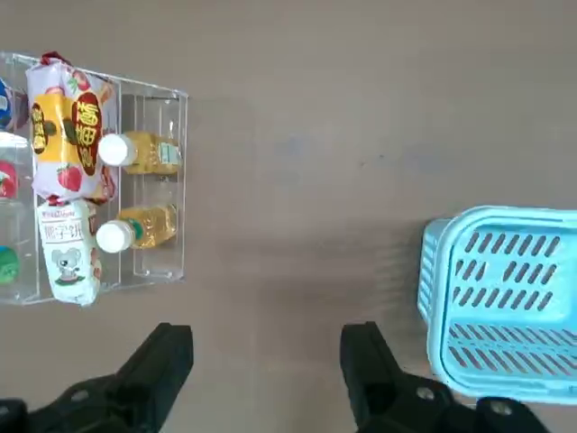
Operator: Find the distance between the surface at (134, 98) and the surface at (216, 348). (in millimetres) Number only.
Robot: 455
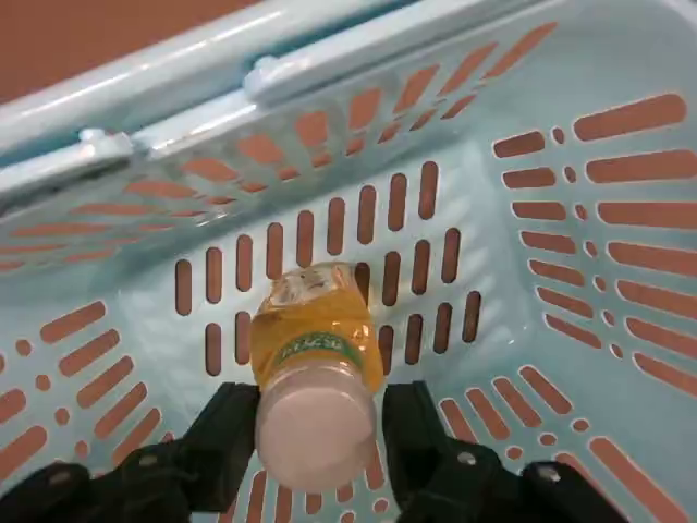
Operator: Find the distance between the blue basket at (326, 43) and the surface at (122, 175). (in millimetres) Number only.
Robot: 66
